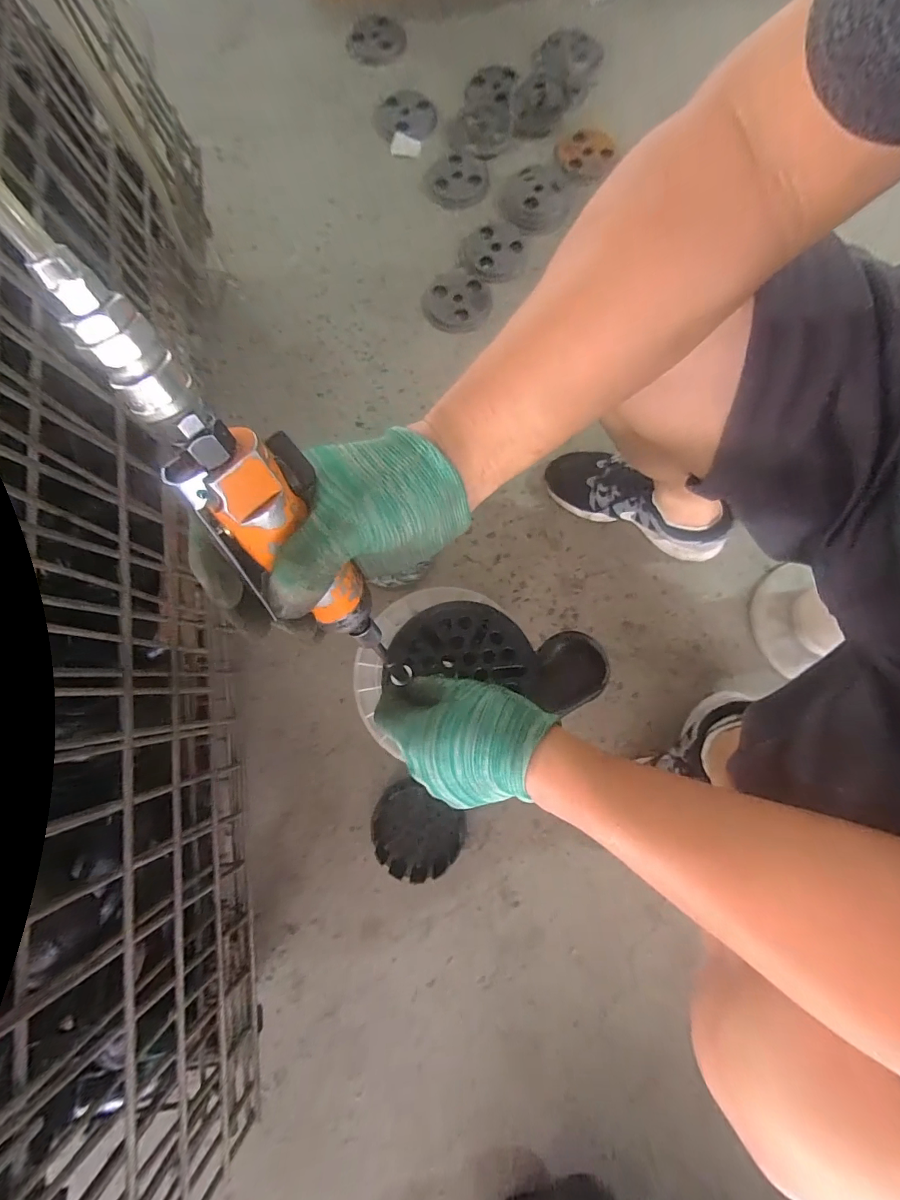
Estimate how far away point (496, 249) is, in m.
0.827
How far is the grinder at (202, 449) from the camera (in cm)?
21.8
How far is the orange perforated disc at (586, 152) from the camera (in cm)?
86.7
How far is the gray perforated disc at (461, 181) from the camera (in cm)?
86.3
